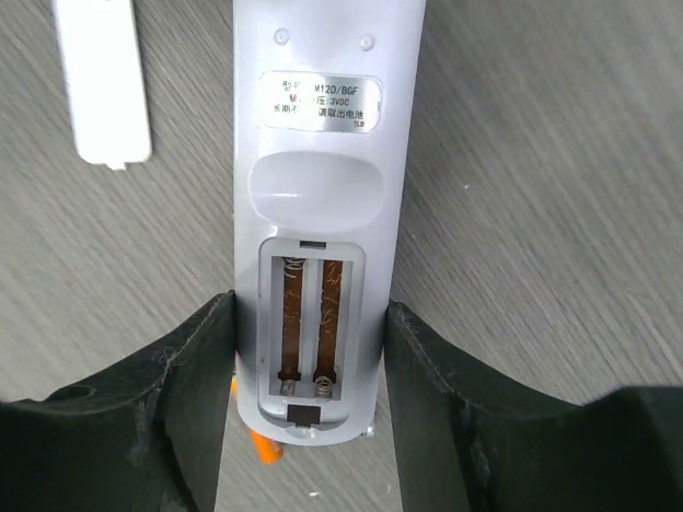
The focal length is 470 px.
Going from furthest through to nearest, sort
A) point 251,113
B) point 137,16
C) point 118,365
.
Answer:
1. point 137,16
2. point 251,113
3. point 118,365

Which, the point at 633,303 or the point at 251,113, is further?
the point at 633,303

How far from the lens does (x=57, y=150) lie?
0.570ft

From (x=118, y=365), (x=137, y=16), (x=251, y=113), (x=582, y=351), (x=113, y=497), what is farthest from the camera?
(x=582, y=351)

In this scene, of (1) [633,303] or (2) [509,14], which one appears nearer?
(2) [509,14]

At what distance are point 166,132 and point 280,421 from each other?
110 millimetres

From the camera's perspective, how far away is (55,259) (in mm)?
185

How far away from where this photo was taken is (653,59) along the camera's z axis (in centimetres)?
15.9

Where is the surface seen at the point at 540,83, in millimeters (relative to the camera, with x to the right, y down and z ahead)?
(67, -58, 162)

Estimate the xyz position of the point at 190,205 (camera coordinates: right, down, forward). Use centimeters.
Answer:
(-5.7, -1.9, 17.7)

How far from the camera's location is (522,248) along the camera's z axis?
0.18 metres

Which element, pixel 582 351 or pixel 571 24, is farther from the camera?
pixel 582 351

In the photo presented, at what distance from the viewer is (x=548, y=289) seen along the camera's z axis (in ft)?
0.59

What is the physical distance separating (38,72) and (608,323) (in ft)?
0.76

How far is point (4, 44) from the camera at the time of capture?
0.17 m

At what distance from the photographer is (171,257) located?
0.599ft

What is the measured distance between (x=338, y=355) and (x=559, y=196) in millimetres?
99

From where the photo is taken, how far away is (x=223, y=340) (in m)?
0.12

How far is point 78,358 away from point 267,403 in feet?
0.35

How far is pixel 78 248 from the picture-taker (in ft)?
0.60

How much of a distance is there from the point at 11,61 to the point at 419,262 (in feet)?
0.55

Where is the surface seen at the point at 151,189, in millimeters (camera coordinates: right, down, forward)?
(-72, -25, 176)

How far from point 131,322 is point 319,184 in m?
0.12
